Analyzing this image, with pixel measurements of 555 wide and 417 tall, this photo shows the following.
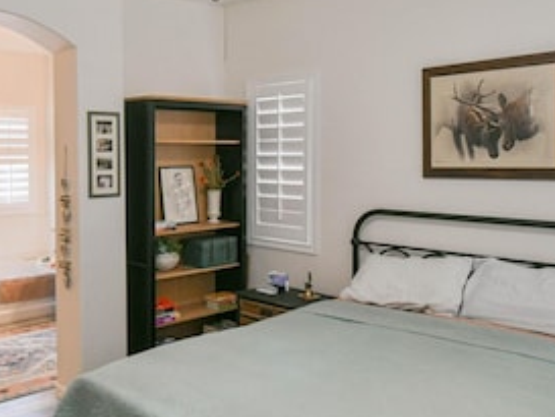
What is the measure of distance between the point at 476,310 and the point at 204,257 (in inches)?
74.9

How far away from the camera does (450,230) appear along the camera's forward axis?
3.69m

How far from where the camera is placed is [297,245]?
443cm

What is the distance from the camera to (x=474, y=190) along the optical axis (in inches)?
141

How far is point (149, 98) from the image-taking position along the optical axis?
13.0ft

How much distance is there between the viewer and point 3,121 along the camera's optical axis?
6.16 m

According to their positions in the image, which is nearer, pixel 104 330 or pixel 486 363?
pixel 486 363

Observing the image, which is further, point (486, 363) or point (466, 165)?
point (466, 165)

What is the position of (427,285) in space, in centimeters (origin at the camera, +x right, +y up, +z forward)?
(79, -41, 346)

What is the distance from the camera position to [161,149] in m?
4.42

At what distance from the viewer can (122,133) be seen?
4.00m

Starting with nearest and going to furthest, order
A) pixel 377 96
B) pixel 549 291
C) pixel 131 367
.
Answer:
pixel 131 367 → pixel 549 291 → pixel 377 96

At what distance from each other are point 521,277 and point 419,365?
2.99 feet

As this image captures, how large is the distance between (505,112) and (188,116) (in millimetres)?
2216

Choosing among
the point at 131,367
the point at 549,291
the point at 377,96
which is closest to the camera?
the point at 131,367

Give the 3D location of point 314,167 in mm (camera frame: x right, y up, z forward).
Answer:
(232, 290, 4270)

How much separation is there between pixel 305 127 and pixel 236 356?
6.74 ft

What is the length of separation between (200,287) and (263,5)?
7.24ft

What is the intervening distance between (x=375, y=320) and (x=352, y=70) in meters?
1.67

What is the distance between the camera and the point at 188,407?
218 centimetres

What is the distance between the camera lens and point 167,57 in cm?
449

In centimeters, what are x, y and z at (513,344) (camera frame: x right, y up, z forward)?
(102, -59, 290)

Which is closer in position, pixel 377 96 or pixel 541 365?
pixel 541 365
